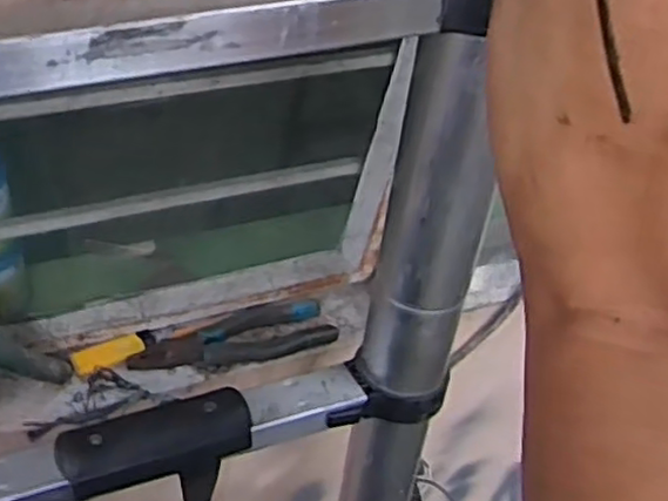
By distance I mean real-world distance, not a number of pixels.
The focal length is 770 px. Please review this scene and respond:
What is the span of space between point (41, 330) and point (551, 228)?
51.9cm

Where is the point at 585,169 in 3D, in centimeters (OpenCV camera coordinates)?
(7.6, -2.5, 26.1)

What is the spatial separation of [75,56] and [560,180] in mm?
204

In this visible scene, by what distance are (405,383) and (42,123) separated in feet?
1.66

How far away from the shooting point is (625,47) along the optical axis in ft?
0.77

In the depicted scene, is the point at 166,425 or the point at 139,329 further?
the point at 139,329

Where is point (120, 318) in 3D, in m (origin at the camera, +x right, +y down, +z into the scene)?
(-0.202, 0.064, 0.698)

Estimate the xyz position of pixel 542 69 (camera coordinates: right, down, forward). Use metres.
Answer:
(0.062, -0.055, 0.255)

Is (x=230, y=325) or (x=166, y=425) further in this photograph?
(x=230, y=325)

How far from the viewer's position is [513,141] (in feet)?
0.91

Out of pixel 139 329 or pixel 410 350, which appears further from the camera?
pixel 139 329

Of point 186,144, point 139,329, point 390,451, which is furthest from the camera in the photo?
point 186,144

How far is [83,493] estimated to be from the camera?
1.579ft

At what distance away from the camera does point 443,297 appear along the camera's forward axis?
53.2 centimetres

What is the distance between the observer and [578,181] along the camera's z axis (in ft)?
0.87

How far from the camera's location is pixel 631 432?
0.826 feet

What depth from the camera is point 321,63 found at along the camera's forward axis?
635 millimetres

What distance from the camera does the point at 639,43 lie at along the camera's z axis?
23.2cm

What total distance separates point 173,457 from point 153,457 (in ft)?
0.05

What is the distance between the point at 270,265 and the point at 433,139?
34.6 centimetres

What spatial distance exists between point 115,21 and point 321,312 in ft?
1.61

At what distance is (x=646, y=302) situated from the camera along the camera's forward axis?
0.906 ft

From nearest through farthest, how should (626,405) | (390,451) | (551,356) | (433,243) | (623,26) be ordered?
(623,26), (626,405), (551,356), (433,243), (390,451)
